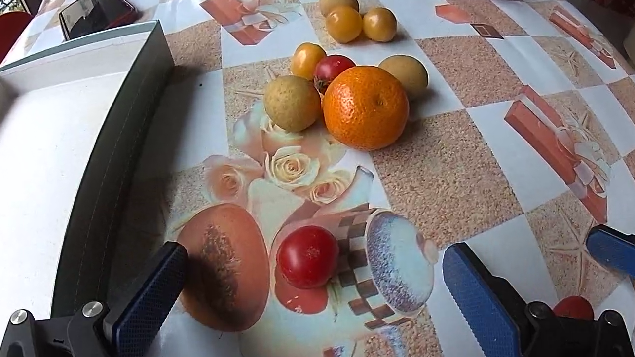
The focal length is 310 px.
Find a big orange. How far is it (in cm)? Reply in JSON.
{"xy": [364, 103], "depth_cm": 11.8}
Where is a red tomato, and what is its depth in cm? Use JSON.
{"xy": [307, 257], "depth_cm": 9.8}
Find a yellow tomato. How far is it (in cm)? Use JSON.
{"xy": [304, 61], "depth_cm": 15.4}
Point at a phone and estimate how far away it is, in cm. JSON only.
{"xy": [101, 10], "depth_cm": 23.2}
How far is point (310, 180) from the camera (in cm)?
13.2
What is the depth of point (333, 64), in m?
0.144
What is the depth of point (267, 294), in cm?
10.6
